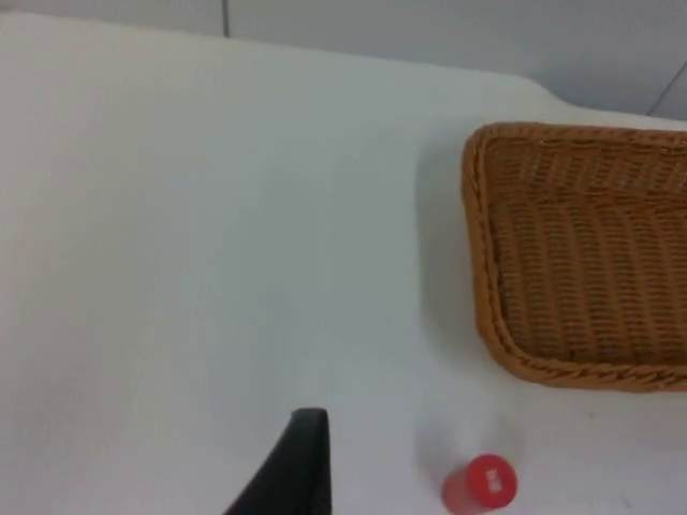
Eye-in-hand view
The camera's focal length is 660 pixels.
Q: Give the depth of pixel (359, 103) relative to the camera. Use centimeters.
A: 56.1 centimeters
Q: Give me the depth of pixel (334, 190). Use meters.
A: 0.514 meters
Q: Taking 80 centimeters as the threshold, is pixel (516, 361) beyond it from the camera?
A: Nope
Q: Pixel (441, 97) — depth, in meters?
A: 0.577 meters
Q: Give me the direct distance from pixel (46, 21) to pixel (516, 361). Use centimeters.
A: 47.5 centimeters
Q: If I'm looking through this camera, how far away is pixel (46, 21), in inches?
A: 22.1 inches
